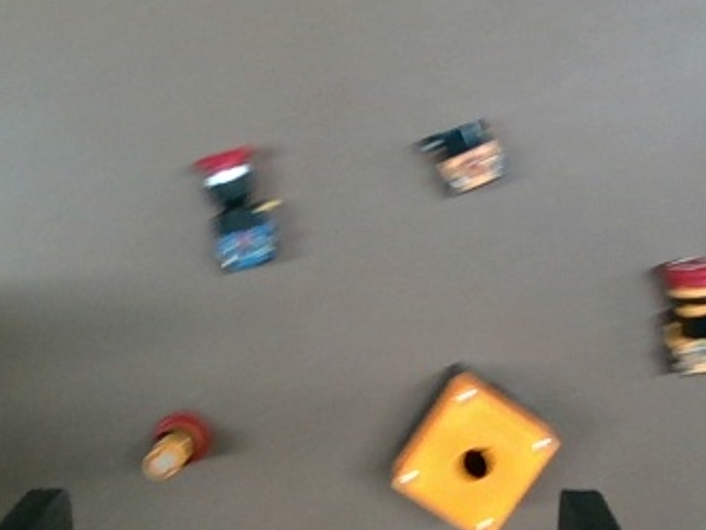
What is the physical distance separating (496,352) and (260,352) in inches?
6.49

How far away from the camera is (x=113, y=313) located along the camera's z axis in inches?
22.99

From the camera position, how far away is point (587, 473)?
58.4 centimetres

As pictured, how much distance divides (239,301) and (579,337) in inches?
9.38

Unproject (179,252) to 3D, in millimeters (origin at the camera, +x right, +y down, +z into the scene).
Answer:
(-119, -9, 576)

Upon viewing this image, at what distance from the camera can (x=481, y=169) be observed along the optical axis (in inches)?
20.88

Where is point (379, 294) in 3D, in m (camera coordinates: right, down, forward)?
(0.019, 0.020, 0.573)

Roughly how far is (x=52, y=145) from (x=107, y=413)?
0.191 meters

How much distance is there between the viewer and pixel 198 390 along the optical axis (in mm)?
588

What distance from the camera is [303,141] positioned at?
56.1 centimetres

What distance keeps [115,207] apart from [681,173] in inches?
15.33

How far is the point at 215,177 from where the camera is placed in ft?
1.761

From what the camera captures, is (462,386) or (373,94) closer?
(462,386)

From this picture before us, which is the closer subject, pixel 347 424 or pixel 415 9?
pixel 415 9

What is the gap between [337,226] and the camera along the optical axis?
22.37 inches

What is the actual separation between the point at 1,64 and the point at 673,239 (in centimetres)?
47.5

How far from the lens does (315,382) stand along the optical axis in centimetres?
58.4

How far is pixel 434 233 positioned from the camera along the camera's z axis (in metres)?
0.566

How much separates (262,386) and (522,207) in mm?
220

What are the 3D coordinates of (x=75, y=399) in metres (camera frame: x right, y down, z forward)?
(-0.196, 0.094, 0.593)
